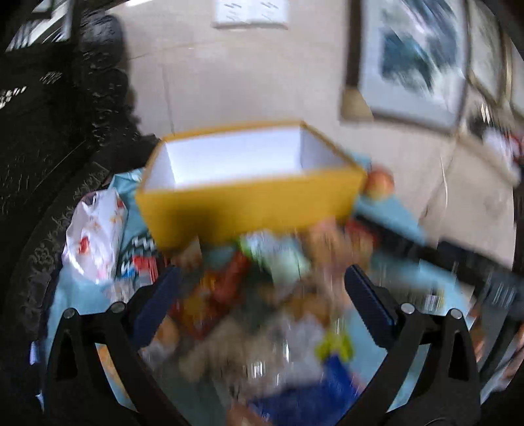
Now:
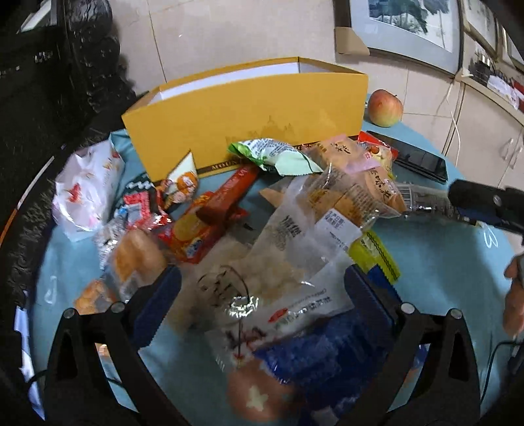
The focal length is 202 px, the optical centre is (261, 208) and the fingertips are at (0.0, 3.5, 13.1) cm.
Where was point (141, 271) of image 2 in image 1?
[162, 341]
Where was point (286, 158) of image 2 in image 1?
[280, 265]
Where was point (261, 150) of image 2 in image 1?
[260, 252]
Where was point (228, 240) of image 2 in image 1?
[230, 321]
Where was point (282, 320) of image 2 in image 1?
[267, 386]
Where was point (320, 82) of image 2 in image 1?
[319, 183]
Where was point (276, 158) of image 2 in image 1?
[273, 264]
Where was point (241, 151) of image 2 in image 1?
[243, 250]
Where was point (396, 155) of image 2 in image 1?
[376, 245]
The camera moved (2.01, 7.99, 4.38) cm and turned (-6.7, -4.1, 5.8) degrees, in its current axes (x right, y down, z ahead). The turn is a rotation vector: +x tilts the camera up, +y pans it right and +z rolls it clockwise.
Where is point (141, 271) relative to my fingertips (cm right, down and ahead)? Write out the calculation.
In image 1: (162, 341)
Lens distortion: too large to triangulate
Depth ≈ 14.1 cm
Right of the camera ≈ -10.0 cm
Down from the camera ≈ 5.2 cm
From the fingertips = (right, down, depth) − fingertips = (-10.0, 5.2, 14.1) − (0.0, 3.5, 13.1) = (-10.0, 1.7, 1.0) cm
Would the fingertips close on that exact spot? no
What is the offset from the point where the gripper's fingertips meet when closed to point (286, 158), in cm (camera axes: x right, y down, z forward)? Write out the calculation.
In image 1: (280, 265)
Lens distortion: small
Corrected for the turn = (280, 265) rotated by (6.7, 4.1, -5.8) degrees = (298, 238)
Shift in y = 238 − 158 = 80 px
Pixels from centre = 238 − 208 = 30 px
Depth = (focal length × move down − pixels from centre × move ahead) ÷ shift = (202 × 7.99 − 30 × 4.38) ÷ 80 = (1613.98 − 131.4) ÷ 80 = 1482.58 ÷ 80 = 18.5 cm
Right of the camera = (x − centre x) × depth ÷ focal length = (286 − 261) × 18.5 ÷ 202 = 2.3 cm
Down from the camera = (y − centre y) × depth ÷ focal length = (158 − 208) × 18.5 ÷ 202 = -4.6 cm
From the fingertips = (right, down, depth) − fingertips = (2.3, -4.6, 18.5) − (0.0, 3.5, 13.1) = (2.3, -8.1, 5.4) cm
Would the fingertips close on that exact spot? no
